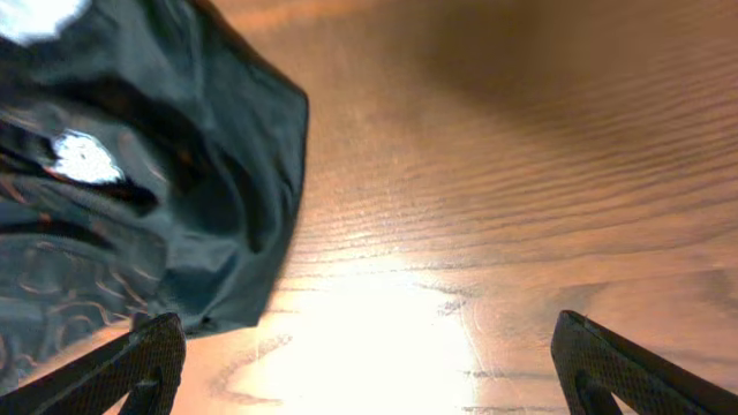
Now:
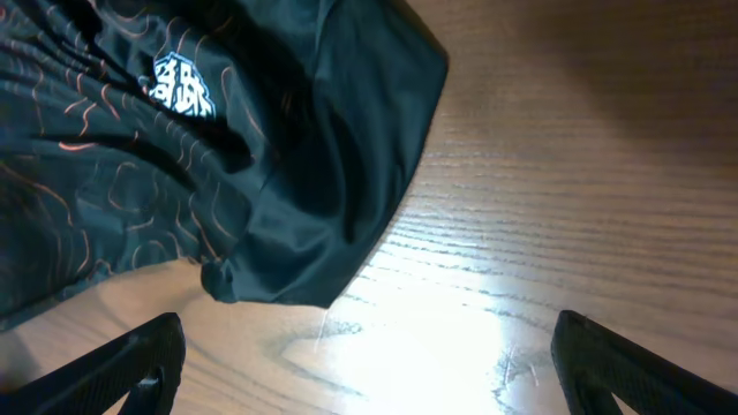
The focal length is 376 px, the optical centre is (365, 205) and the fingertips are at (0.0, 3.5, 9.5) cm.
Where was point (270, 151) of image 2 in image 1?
[173, 192]
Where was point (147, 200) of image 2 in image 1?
[65, 275]
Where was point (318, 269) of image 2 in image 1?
[235, 281]
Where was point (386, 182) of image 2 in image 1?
[278, 197]
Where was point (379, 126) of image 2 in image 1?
[263, 155]
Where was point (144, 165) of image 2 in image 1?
[57, 240]
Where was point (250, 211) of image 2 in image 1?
[166, 248]
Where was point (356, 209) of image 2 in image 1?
[256, 222]
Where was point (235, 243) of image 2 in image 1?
[158, 283]
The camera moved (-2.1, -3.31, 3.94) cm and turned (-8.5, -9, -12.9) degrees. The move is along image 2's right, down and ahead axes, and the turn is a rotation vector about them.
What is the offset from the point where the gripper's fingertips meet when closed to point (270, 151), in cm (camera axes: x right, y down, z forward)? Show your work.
Same point in image 1: (173, 192)
Lens distortion: small
Corrected for the turn = (173, 192) rotated by (8.5, 9, 12.9) degrees = (252, 104)
Parallax in y = 104 - 151 = -47 px
Pixels from centre = 104 - 205 = -101 px
Depth = (focal length · move down - pixels from centre · move ahead) / parallax = (376 · (-3.31) - (-101) · 3.94) / (-47) = (-1244.56 - (-397.94)) / (-47) = -846.62 / (-47) = 18.0 cm
Right of the camera = (x - centre x) · depth / focal length = (270 - 365) · 18.0 / 376 = -4.5 cm
Down from the camera = (y - centre y) · depth / focal length = (151 - 205) · 18.0 / 376 = -2.6 cm
From the fingertips = (right, down, depth) - fingertips = (-4.5, -2.6, 18.0) - (0.0, 3.5, 9.5) = (-4.5, -6.1, 8.5) cm
Between the fingers? no
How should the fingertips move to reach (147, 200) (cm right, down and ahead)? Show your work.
Same point in image 1: (65, 275)
Lens distortion: small
Corrected for the turn = (65, 275) rotated by (8.5, 9, 12.9) degrees = (151, 160)
Parallax in y = 160 - 200 = -40 px
Pixels from centre = 160 - 205 = -45 px
Depth = (focal length · move down - pixels from centre · move ahead) / parallax = (376 · (-3.31) - (-45) · 3.94) / (-40) = (-1244.56 - (-177.3)) / (-40) = -1067.26 / (-40) = 26.7 cm
Right of the camera ≈ -15.7 cm
Down from the camera ≈ -0.4 cm
From the fingertips = (right, down, depth) - fingertips = (-15.7, -0.4, 26.7) - (0.0, 3.5, 9.5) = (-15.7, -3.9, 17.2) cm
Between the fingers? no
